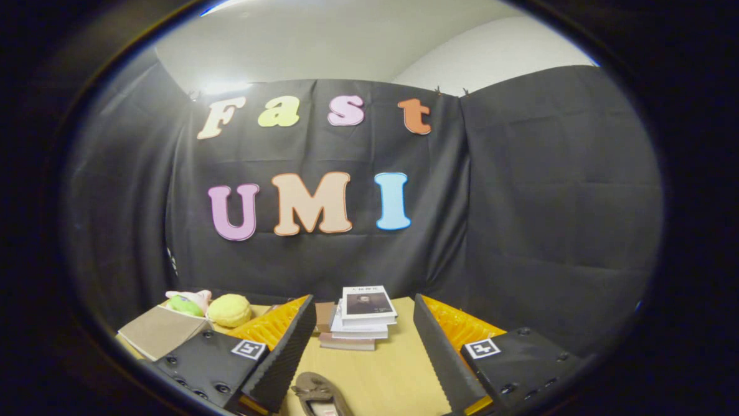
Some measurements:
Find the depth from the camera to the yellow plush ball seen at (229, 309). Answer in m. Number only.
0.487
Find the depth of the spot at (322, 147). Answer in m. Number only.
0.942
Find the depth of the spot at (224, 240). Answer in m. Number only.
0.855
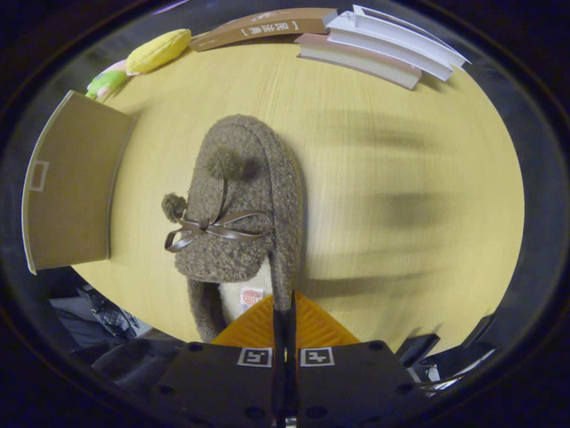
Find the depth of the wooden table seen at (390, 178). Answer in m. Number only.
0.173
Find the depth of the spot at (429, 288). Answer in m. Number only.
0.157
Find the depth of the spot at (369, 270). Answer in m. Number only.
0.169
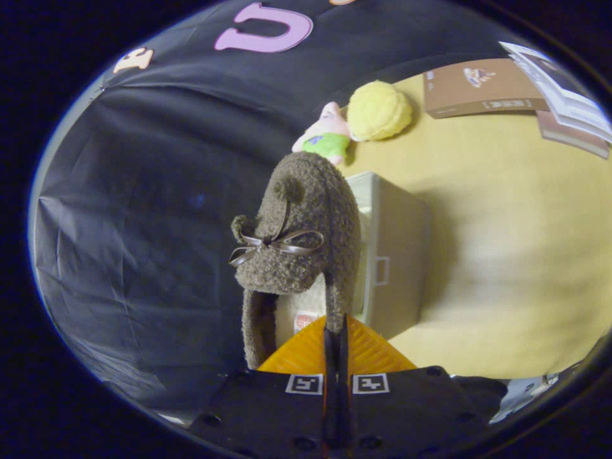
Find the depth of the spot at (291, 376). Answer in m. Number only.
0.063
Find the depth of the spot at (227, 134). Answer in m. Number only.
0.773
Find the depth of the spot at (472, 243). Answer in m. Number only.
0.261
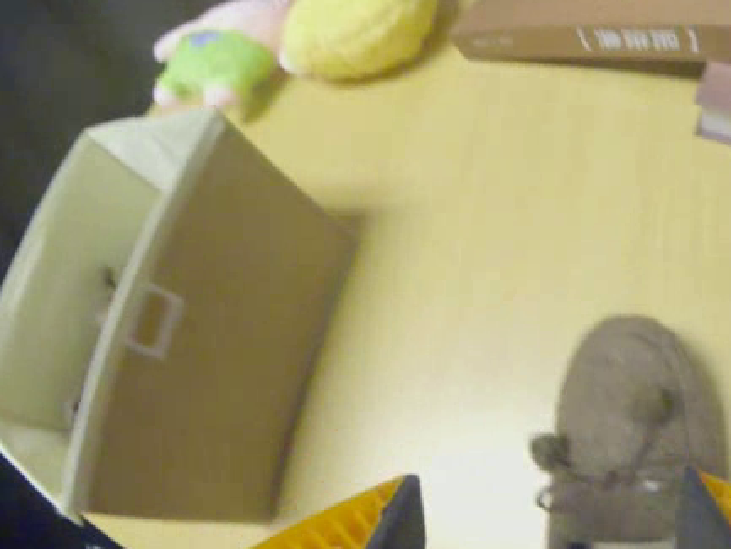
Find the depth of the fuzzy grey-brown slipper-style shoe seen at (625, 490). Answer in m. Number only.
0.198
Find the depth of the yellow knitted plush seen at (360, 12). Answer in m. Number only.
0.463
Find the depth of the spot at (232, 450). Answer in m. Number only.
0.358
